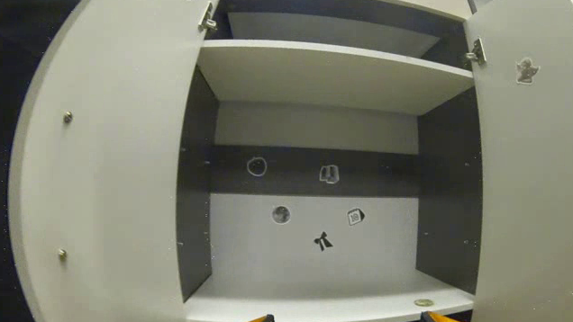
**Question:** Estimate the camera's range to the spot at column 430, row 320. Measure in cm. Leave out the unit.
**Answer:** 11.3

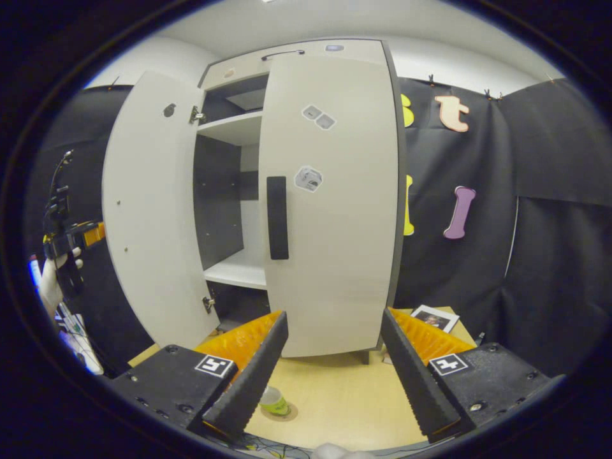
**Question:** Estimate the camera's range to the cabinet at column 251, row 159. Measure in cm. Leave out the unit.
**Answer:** 68.9

